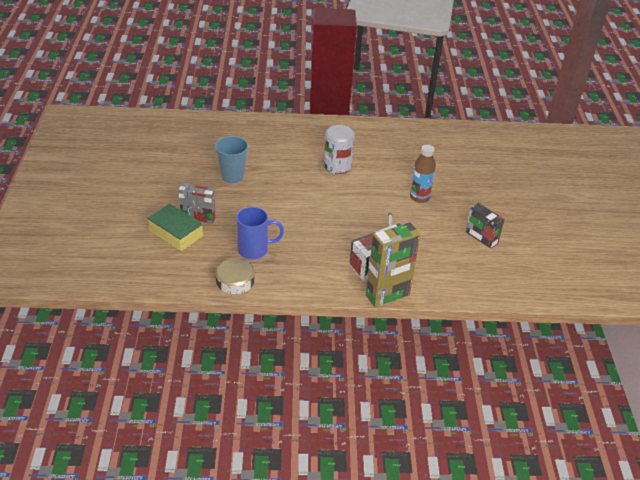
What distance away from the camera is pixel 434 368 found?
2.561m

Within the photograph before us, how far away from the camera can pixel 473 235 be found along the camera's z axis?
1915mm

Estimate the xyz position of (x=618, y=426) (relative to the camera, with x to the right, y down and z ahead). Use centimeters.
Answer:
(90.6, 56.6, 242.8)

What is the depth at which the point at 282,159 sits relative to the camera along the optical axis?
211.6 centimetres

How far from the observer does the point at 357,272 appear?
1.804 metres

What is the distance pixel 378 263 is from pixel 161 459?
3.336 feet

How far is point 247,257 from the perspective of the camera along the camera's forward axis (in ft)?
5.988

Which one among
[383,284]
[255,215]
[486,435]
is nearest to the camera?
[383,284]

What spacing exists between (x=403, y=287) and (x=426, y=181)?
13.61 inches

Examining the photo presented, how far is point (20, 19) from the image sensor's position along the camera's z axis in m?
4.144

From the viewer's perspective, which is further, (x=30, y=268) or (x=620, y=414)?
(x=620, y=414)

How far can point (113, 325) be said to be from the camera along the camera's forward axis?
103.56 inches

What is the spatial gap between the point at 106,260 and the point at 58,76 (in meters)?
2.239

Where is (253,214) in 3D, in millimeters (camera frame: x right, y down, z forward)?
(-152, -58, 1826)

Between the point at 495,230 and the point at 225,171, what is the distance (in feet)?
2.221

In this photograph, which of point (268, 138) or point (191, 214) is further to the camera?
point (268, 138)

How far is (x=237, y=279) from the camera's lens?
1728mm
